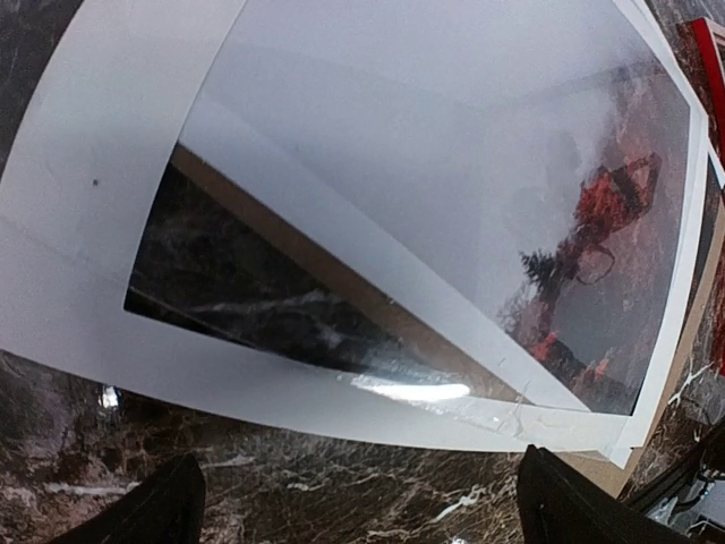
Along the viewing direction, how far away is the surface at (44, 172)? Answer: Around 8.7 centimetres
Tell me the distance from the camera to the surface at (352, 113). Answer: Around 11.9 centimetres
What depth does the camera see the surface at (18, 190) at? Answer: Around 8.4 centimetres
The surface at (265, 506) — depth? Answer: Around 12.6 centimetres
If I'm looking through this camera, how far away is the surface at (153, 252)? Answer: Around 10.2 centimetres
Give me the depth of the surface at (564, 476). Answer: Around 7.1 centimetres
